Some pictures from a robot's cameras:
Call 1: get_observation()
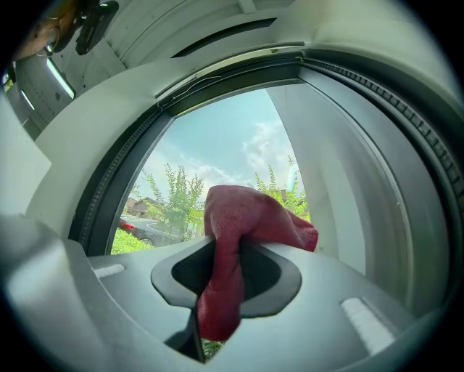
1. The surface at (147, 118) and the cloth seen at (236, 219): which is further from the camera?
the surface at (147, 118)
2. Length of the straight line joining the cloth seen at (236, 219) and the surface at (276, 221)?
3.9 centimeters
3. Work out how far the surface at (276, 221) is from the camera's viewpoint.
9.8 centimeters
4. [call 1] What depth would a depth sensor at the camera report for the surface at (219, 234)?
9.7 centimeters
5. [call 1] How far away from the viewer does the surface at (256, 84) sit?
36.9 centimeters
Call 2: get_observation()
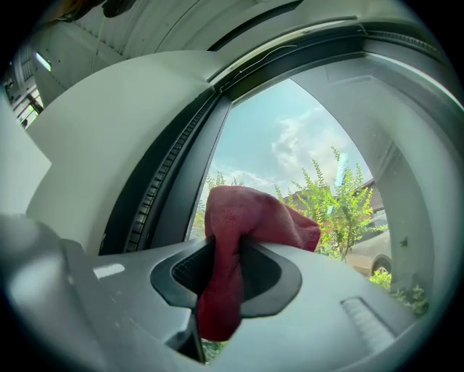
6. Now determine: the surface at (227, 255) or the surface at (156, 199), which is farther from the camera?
the surface at (156, 199)
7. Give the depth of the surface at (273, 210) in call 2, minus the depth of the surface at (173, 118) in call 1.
-42.0 centimeters
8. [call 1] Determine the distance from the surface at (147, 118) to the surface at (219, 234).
58.5 centimeters
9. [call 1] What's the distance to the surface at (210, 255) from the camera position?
8.8 centimeters
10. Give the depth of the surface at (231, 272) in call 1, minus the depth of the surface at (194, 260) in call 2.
2.1 centimeters
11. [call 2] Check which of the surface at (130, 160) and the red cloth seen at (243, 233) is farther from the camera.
the surface at (130, 160)
